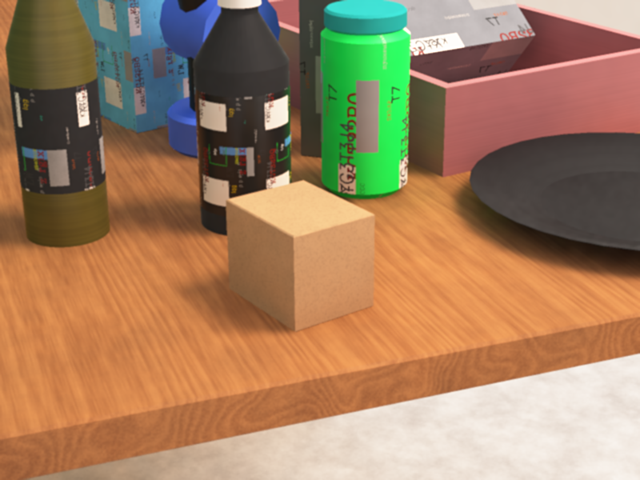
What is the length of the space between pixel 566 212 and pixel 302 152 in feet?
0.803

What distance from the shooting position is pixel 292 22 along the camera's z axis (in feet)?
4.147

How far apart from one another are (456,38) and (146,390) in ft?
1.957

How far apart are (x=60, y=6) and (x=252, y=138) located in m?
0.155

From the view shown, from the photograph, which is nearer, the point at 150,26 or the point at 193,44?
the point at 193,44

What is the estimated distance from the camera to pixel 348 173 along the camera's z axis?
2.953 ft

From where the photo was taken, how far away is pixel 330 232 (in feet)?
2.288

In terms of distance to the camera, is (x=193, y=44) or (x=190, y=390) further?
(x=193, y=44)

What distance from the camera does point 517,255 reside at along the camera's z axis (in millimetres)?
810

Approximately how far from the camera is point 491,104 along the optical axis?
958mm

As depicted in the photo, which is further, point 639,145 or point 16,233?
point 639,145

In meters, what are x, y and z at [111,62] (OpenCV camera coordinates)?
(-0.191, -0.163, 1.074)

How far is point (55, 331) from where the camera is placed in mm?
710

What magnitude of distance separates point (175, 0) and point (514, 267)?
393mm

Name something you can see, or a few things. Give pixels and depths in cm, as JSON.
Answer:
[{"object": "bottle", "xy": [240, 110], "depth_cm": 80.7}, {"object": "box", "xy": [301, 254], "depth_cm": 68.9}]

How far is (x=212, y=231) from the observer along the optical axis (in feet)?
2.796

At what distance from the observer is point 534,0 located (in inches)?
134.85

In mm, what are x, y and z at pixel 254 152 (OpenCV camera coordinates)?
(-46, -61, 820)
